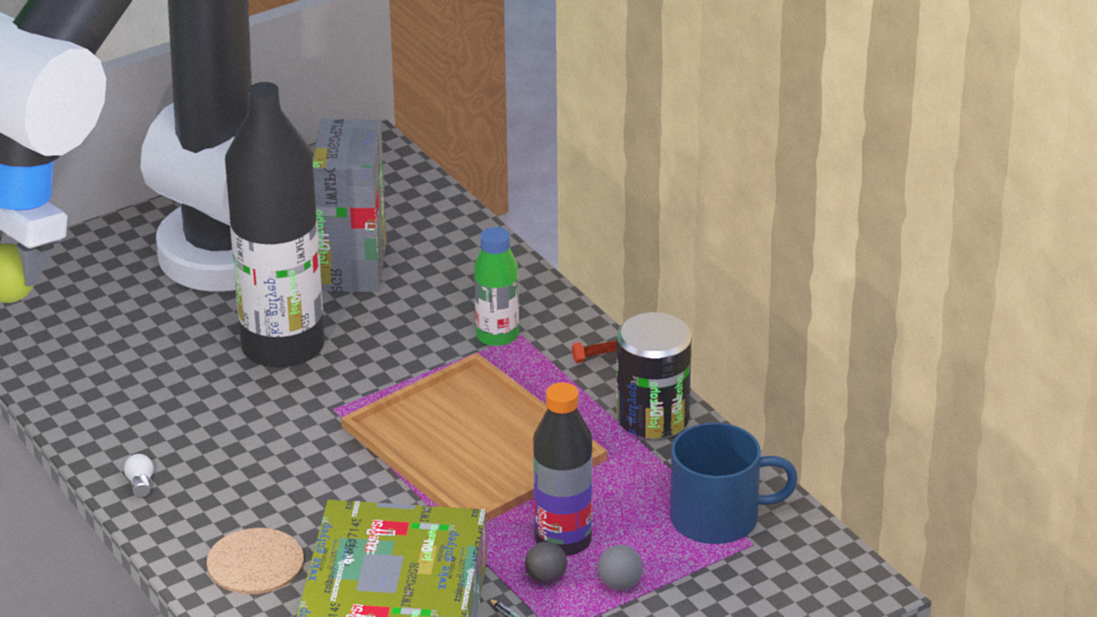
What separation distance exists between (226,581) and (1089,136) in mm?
909

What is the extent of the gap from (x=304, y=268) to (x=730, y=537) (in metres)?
0.53

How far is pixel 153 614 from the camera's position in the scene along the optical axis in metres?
3.67

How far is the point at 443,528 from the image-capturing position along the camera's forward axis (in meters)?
2.77

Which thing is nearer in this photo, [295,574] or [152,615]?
[295,574]

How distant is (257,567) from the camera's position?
2819 millimetres

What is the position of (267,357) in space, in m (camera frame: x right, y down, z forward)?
(-0.291, 0.051, 3.076)

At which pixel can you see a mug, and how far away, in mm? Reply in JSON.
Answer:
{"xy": [720, 482], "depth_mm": 2799}

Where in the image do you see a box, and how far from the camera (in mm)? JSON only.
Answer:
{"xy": [350, 204], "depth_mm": 3124}

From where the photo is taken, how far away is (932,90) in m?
2.95

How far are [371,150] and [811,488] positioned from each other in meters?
0.68

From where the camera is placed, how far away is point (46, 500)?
11.418 feet

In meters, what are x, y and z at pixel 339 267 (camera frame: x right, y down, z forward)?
(-0.223, -0.044, 3.172)

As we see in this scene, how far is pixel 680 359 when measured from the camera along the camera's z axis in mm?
2923

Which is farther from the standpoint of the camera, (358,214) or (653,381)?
(358,214)

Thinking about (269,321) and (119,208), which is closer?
(269,321)

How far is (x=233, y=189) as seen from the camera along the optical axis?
297.3 cm

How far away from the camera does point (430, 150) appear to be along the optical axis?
429.8 centimetres

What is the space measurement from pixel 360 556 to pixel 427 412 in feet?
1.00
